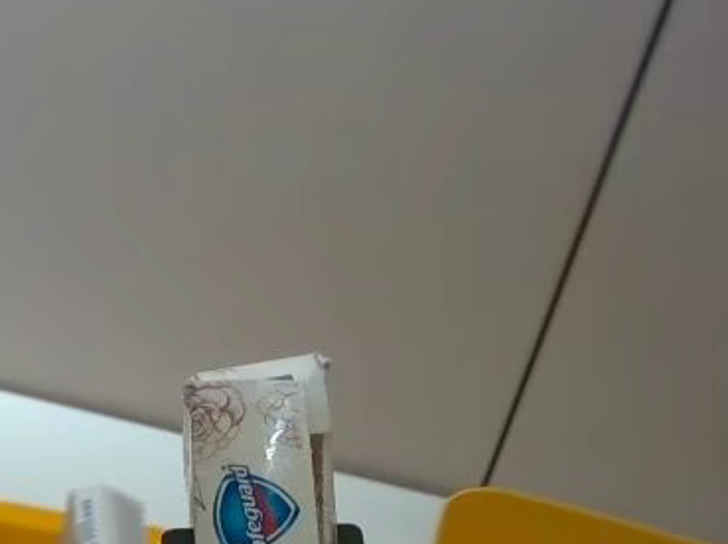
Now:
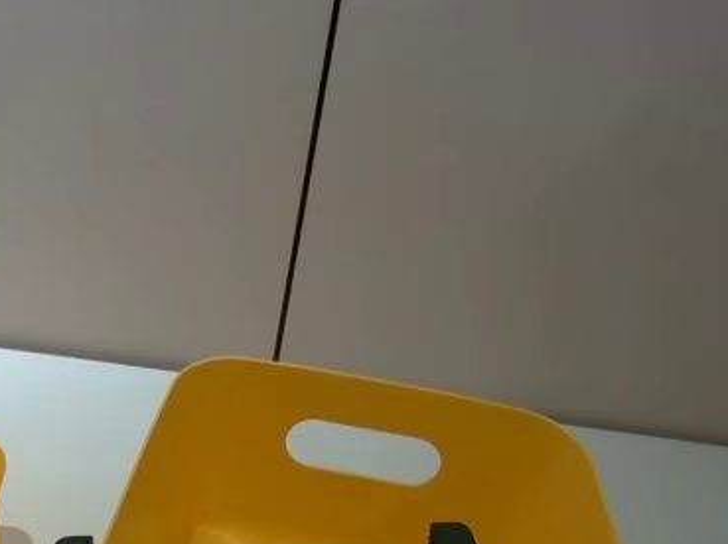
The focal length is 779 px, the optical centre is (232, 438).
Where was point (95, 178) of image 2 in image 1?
[339, 288]
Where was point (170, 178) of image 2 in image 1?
[415, 294]
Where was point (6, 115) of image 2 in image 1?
[265, 223]
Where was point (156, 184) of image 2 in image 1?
[400, 299]
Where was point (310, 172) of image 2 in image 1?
[563, 300]
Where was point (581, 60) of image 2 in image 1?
out of view
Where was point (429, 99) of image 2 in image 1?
[709, 240]
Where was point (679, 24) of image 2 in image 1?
out of view
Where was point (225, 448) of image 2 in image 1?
out of view
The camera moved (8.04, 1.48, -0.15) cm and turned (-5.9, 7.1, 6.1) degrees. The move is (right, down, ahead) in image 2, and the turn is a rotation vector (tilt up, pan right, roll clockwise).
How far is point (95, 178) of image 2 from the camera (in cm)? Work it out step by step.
In image 1: (339, 288)
Lens distortion: small
Without the rotation = (339, 288) rotated by (5.9, -7.1, -6.1) degrees = (222, 199)
Shift in x = 222 − 95 = 127 px
Pixels from centre = 222 − 232 = -10 px
Depth = (focal length × move right − pixels from centre × move ahead) ÷ shift = (779 × 8.04 − (-10) × (-0.15)) ÷ 127 = (6263.16 − 1.5) ÷ 127 = 6261.66 ÷ 127 = 49.3 cm
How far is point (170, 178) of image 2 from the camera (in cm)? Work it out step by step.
In image 1: (415, 294)
Lens distortion: small
Without the rotation = (415, 294) rotated by (5.9, -7.1, -6.1) degrees = (298, 199)
Shift in x = 298 − 170 = 128 px
Pixels from centre = 298 − 232 = 66 px
Depth = (focal length × move right − pixels from centre × move ahead) ÷ shift = (779 × 8.04 − 66 × (-0.15)) ÷ 128 = (6263.16 − (-9.9)) ÷ 128 = 6273.06 ÷ 128 = 49.0 cm
